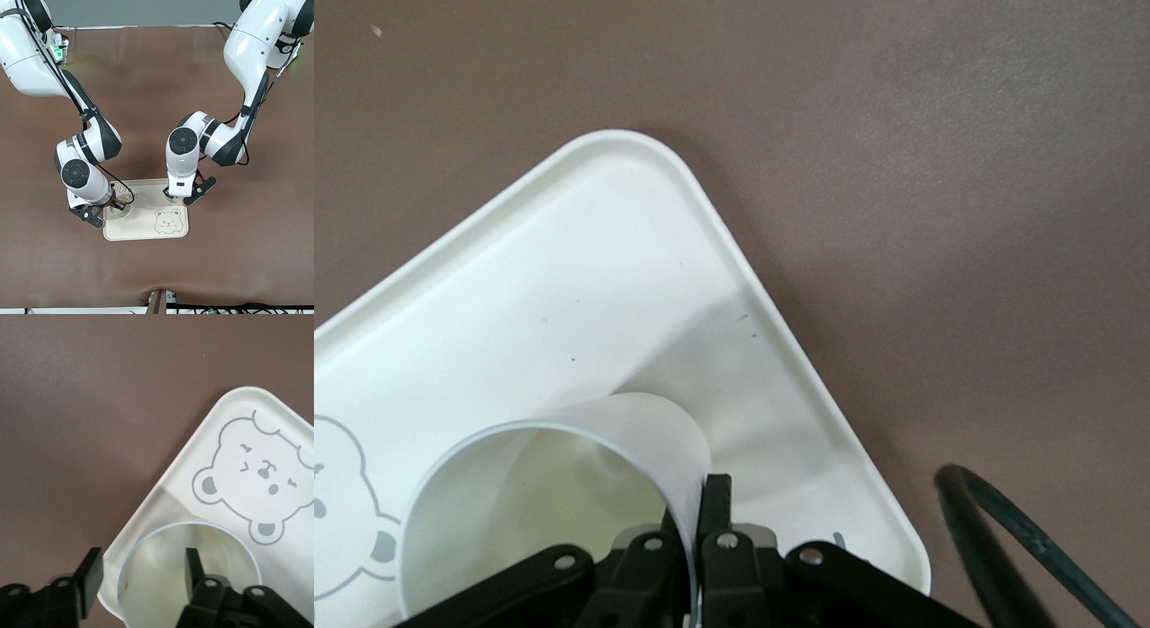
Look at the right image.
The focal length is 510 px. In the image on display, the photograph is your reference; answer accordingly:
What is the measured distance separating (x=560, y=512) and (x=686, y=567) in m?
0.08

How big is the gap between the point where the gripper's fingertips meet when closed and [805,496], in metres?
0.05

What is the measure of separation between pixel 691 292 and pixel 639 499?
85mm

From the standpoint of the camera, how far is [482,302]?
20.0 cm

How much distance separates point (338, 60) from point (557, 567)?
0.692 feet

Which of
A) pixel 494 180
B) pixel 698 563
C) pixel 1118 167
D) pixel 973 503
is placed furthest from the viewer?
pixel 494 180

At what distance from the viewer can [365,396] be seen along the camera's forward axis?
0.700 ft

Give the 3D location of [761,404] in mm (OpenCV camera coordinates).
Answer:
(10, 34, 194)

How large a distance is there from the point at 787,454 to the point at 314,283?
208 millimetres

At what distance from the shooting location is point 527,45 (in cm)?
18.6

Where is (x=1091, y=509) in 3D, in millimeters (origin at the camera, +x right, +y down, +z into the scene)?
(135, 73, 189)

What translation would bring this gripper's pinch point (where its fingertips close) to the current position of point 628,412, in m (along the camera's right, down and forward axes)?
(-0.024, -0.028, 0.001)

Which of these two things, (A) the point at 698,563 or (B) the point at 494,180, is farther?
(B) the point at 494,180

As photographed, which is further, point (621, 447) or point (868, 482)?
point (868, 482)

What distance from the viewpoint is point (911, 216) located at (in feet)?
0.59

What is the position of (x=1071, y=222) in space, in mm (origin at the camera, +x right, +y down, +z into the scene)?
(118, -33, 176)

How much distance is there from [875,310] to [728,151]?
3.13 inches

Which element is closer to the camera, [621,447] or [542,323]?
[621,447]

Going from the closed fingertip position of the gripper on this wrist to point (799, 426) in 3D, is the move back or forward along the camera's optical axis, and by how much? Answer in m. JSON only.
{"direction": "forward", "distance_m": 0.030}

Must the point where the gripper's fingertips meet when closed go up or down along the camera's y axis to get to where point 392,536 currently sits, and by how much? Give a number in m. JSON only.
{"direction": "down", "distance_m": 0.039}

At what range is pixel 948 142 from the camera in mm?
176

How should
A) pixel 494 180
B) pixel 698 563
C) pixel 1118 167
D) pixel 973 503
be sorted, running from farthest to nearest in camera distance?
pixel 494 180 > pixel 1118 167 > pixel 698 563 > pixel 973 503

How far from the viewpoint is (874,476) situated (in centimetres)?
19.0

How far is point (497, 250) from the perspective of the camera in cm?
19.6

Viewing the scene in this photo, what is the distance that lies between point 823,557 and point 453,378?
0.17 meters

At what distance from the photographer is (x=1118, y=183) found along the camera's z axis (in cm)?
17.3

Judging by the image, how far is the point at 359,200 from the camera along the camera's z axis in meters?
0.20
